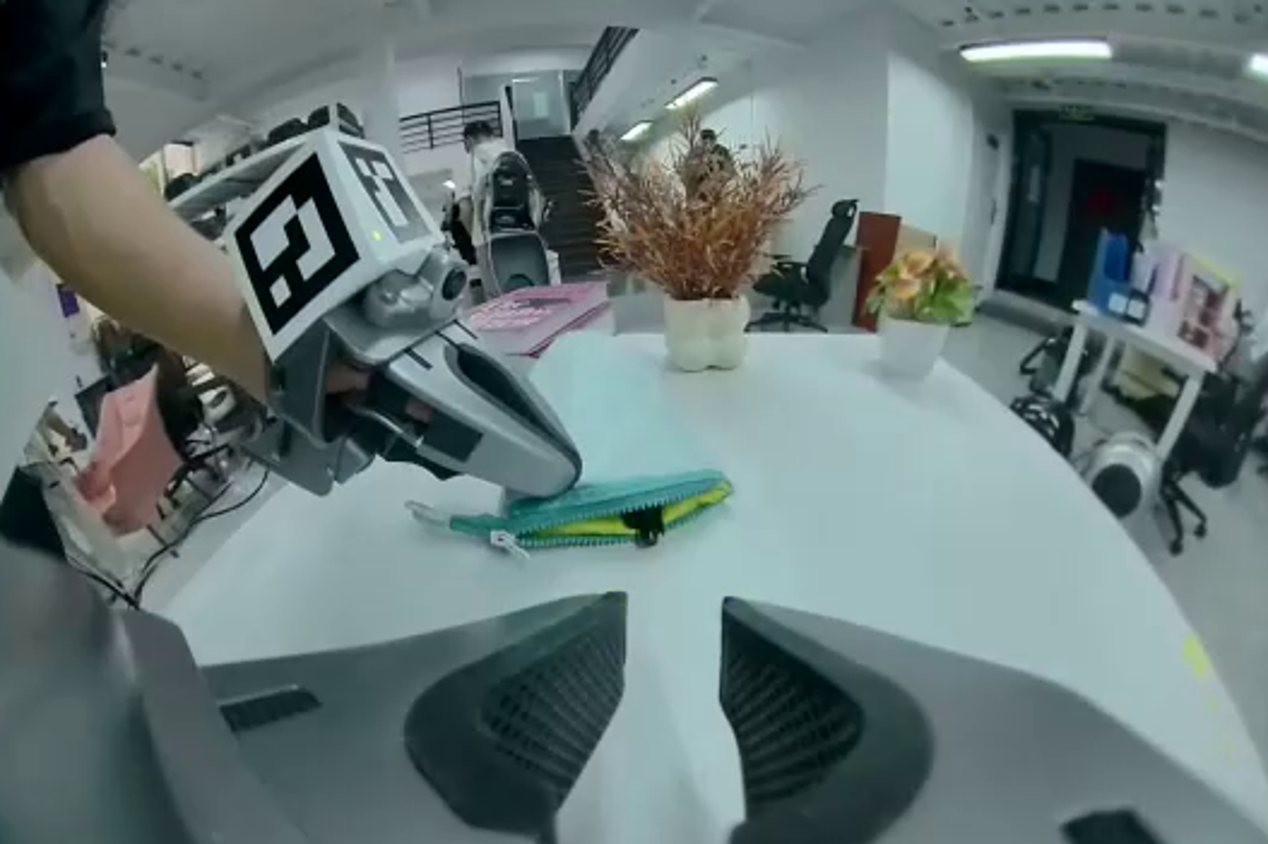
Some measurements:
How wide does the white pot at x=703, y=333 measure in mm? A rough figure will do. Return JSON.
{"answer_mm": 87}

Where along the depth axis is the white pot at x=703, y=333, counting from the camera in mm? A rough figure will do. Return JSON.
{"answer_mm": 381}

